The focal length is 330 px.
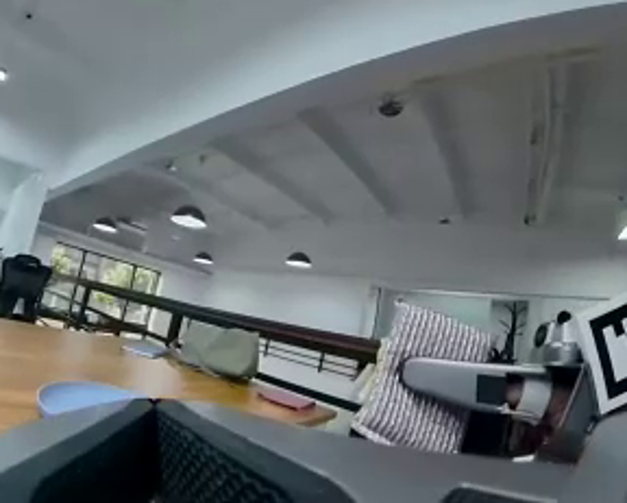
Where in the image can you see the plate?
[92,397]

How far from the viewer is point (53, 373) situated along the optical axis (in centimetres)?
55.7

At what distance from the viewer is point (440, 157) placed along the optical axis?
485.0cm

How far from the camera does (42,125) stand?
125.66 inches

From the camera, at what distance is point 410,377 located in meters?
0.260

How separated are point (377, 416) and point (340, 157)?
4.908 meters

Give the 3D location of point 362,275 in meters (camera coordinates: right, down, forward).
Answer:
(0.988, 0.477, 7.038)

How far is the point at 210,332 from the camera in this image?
1207mm

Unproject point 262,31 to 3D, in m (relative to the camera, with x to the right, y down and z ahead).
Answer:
(-0.220, -1.419, 1.912)

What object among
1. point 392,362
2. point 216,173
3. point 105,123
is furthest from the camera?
point 216,173

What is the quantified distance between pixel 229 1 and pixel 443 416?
298.6 cm

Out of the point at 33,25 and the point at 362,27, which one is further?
the point at 33,25

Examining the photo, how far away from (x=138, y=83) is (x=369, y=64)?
2.472 metres

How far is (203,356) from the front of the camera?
113.2 cm

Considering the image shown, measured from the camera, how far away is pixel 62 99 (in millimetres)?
3413

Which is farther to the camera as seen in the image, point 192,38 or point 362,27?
point 192,38

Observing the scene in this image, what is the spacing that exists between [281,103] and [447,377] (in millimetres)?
1755

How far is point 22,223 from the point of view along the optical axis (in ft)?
10.463
